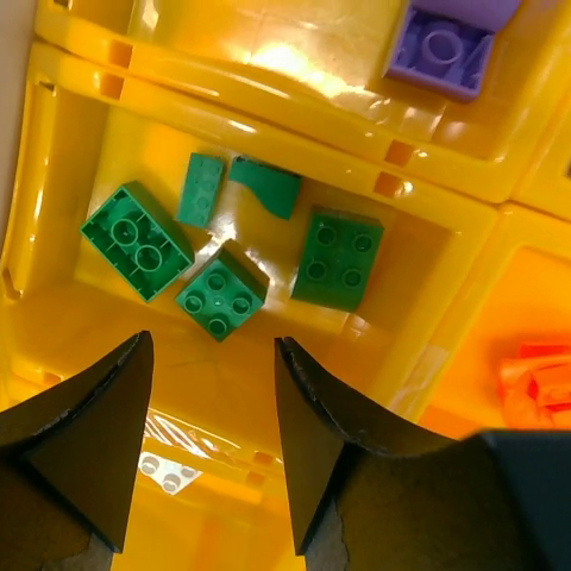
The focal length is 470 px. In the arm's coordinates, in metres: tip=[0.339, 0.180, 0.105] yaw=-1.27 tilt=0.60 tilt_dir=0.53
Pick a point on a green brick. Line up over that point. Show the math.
Green brick: pixel (130, 228)
Going straight down, the gripper lands at: (243, 282)
Gap right in the image ≈ -0.055 m
Gap up in the image ≈ 0.022 m
Image right, in the arm's axes = (cos(yaw), sin(yaw)) = (cos(-1.27), sin(-1.27)) = (0.296, -0.955)
Image up, in the arm's axes = (-sin(yaw), cos(yaw)) = (0.955, 0.296)
Move = gap right · image right + gap up · image up = -0.055 · (0.296, -0.955) + 0.022 · (0.955, 0.296) = (0.005, 0.059) m
New position = tip + move = (0.339, 0.180) + (0.005, 0.059) = (0.344, 0.239) m
Length of the move = √(0.005² + 0.059²) = 0.059 m
Lined up before moving (within 0.02 m)? 0.059 ≥ 0.02, so no
